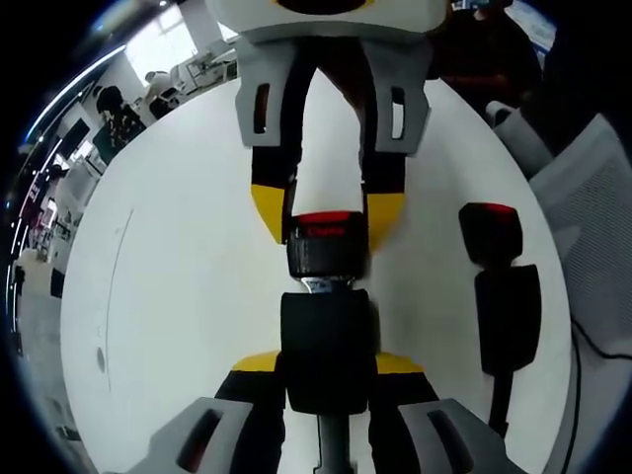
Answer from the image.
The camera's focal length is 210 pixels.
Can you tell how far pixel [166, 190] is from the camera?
It's about 8.5 inches away.

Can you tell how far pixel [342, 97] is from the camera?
It's about 9.4 inches away.

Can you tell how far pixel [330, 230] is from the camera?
It's about 4.9 inches away.

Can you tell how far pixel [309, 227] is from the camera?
It's about 5.0 inches away.

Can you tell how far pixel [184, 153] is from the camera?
It's about 9.6 inches away.

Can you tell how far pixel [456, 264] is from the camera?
It's about 5.3 inches away.

